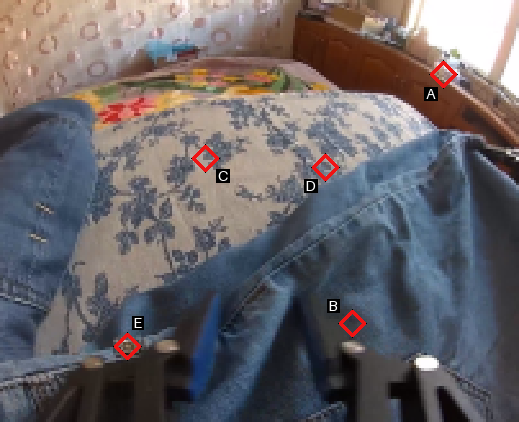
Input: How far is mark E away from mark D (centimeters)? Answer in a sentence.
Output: I get 19 cm.
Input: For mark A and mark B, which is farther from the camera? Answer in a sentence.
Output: My answer is mark A.
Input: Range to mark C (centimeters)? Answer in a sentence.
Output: Its depth is about 20 cm.
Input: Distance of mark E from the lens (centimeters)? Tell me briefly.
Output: 8 cm from the camera.
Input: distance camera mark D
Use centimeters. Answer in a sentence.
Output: It's 20 cm away.
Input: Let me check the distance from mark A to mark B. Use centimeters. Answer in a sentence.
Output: I get 156 cm.
